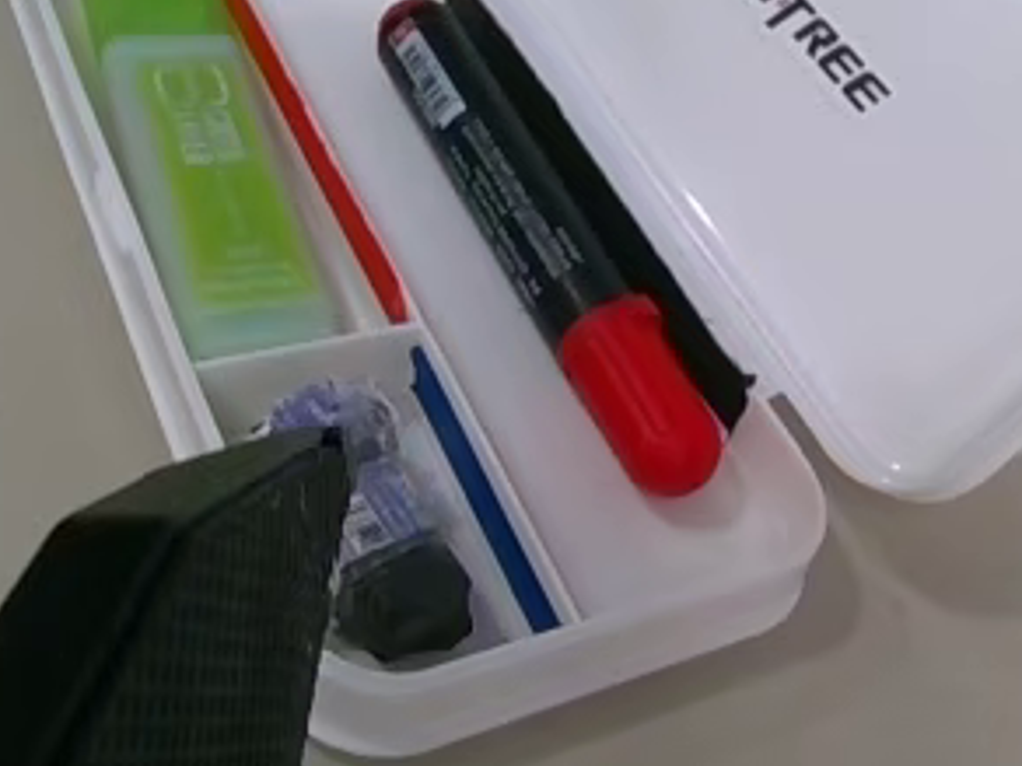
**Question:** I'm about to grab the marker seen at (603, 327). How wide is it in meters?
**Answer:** 0.017

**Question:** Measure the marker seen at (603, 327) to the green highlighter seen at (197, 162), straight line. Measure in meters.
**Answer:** 0.075

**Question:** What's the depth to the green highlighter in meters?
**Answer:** 0.235

